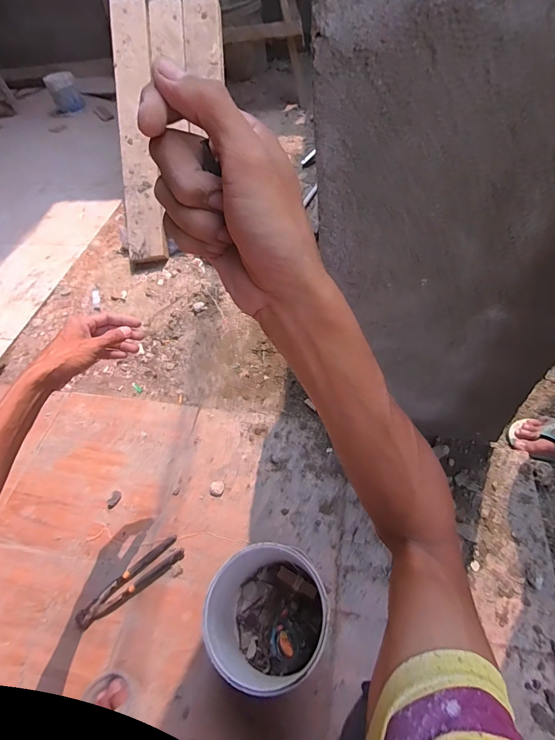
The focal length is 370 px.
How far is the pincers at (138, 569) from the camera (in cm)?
74.3
